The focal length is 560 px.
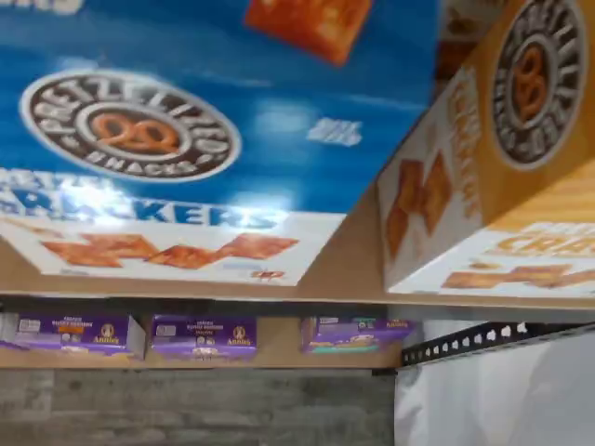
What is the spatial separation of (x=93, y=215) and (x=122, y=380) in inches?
33.59

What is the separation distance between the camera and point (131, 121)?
14.9 centimetres

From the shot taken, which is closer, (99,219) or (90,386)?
(99,219)

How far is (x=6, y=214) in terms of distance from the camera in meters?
0.218

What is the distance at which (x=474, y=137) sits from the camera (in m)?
0.218

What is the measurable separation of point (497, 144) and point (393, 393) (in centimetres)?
91.6

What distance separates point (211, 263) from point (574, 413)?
69.7 centimetres

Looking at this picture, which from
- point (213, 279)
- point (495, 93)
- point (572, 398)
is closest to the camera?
point (495, 93)

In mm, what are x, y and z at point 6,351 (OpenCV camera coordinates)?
(-483, 191, 911)

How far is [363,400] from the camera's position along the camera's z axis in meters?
1.038

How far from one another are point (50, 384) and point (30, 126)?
939 mm

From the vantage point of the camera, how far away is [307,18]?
127 millimetres

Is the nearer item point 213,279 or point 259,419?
point 213,279

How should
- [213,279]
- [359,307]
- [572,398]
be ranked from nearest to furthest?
[213,279] < [359,307] < [572,398]

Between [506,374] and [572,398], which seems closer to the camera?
[572,398]

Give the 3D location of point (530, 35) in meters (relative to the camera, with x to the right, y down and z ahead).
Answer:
(0.072, -0.063, 0.180)

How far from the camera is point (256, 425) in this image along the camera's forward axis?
1000mm

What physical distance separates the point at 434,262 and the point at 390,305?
0.093 meters

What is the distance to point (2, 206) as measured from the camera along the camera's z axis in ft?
0.689

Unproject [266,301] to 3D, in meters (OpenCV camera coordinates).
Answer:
(-0.024, 0.042, 0.342)

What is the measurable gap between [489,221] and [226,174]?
9.8 cm

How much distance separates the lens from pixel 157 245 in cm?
24.7

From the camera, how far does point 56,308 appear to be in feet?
1.126
